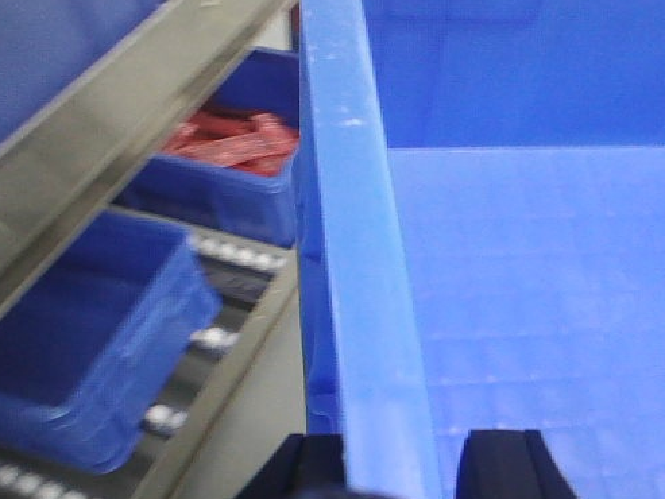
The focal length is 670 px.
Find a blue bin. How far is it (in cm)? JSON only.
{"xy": [124, 297], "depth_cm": 103.3}
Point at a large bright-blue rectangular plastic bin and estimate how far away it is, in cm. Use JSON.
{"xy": [573, 207], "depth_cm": 35.9}
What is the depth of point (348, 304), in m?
0.140
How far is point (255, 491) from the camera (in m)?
0.096
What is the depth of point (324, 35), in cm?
20.3
